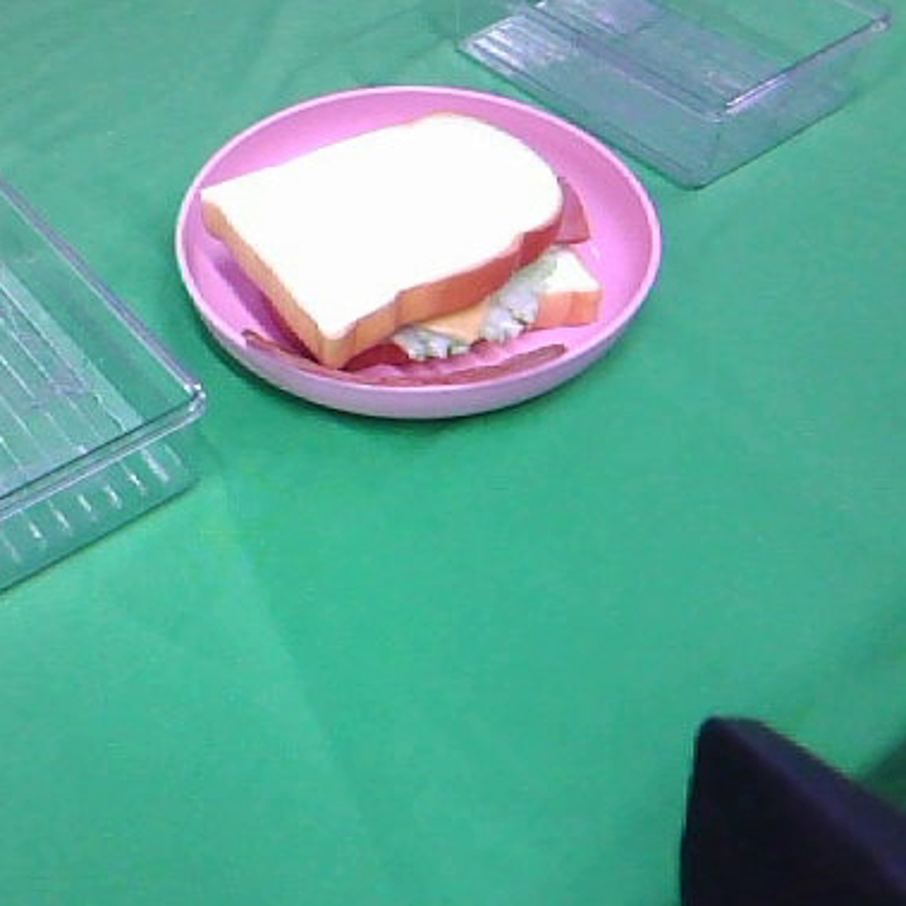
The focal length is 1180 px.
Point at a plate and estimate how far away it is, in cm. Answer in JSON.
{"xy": [481, 381], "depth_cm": 45.8}
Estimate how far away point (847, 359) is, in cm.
50.0
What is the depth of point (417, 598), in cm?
42.9
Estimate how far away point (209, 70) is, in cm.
65.9
